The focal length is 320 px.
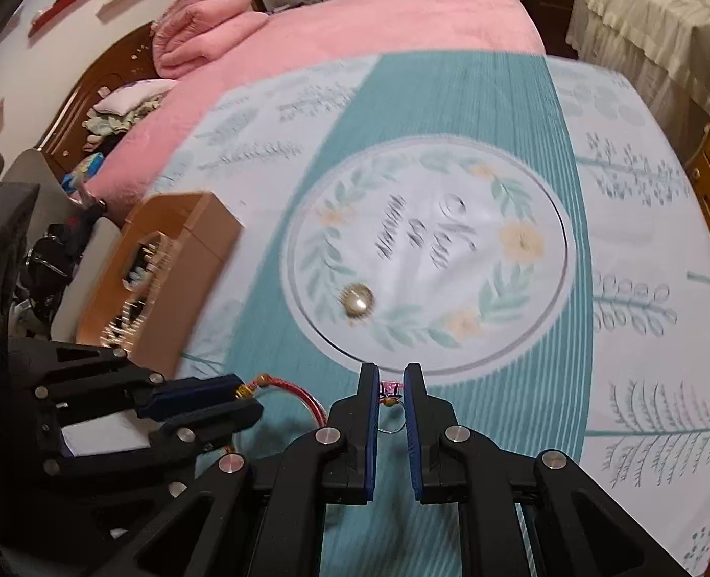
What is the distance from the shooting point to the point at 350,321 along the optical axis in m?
0.192

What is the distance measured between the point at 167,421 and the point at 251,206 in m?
0.211

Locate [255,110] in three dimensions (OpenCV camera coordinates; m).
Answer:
(-0.149, -0.254, 0.381)

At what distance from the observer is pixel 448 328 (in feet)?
0.563

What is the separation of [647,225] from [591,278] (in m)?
0.082

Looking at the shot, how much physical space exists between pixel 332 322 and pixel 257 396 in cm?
6.9

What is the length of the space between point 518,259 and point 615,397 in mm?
105

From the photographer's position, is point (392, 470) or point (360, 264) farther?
point (360, 264)

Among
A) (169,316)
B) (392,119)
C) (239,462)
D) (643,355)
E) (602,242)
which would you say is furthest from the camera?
(392,119)

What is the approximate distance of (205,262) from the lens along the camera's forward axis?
23.1 cm

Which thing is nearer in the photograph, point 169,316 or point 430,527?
point 430,527

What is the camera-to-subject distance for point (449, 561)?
0.112 meters

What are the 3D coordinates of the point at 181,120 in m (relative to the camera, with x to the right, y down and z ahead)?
(-0.623, -0.584, 0.858)

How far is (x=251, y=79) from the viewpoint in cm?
81.7

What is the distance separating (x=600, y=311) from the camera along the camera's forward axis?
0.476 ft

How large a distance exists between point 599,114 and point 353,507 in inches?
15.85

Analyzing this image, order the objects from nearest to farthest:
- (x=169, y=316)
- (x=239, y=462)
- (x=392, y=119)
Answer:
(x=239, y=462), (x=169, y=316), (x=392, y=119)

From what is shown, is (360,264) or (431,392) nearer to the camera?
(431,392)

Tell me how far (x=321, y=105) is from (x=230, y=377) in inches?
12.57

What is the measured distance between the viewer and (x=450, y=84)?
285 mm

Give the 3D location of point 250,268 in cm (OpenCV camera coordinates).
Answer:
(-8.2, -1.6, 23.7)

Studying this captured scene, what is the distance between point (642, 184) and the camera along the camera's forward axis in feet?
0.551

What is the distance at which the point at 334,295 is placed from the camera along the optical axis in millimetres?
203
